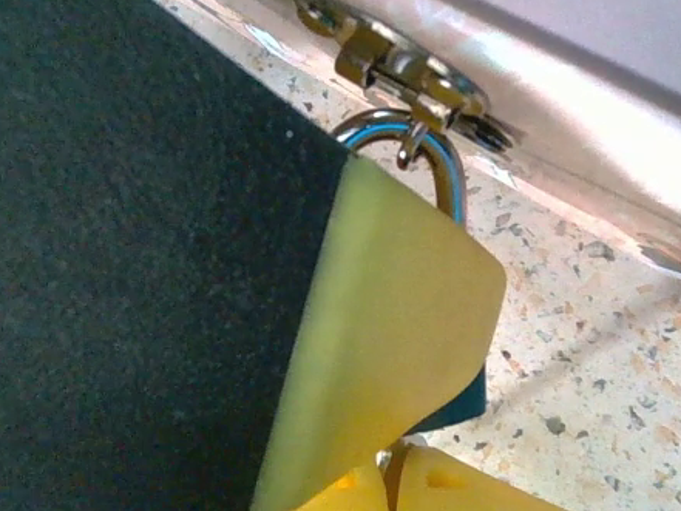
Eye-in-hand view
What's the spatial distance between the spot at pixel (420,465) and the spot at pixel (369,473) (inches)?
Around 0.3 in.
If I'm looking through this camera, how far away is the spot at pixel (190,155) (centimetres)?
It's about 4.3 cm away.
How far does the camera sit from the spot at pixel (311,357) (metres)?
Somewhere near 0.051 m.
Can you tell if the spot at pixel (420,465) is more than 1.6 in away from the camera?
yes
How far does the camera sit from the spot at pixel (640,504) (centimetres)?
11.2 cm or so.
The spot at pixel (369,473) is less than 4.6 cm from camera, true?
no
